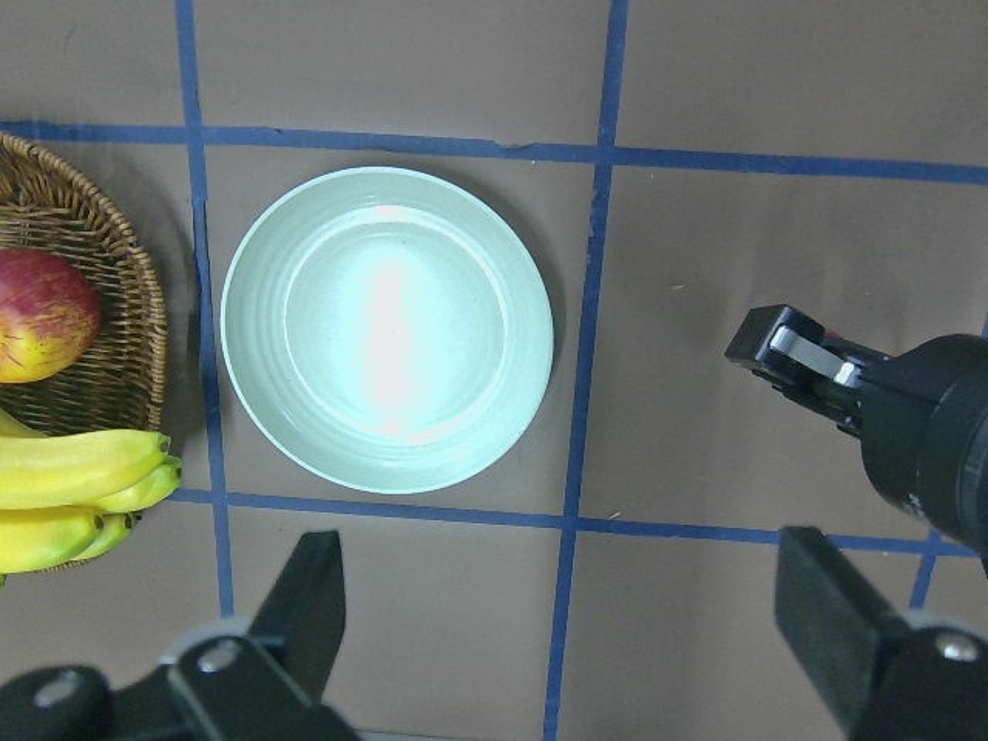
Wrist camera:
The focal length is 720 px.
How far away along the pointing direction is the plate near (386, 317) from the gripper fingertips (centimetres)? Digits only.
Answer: 28.5
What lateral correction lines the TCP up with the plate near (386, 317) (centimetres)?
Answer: left: 9.0
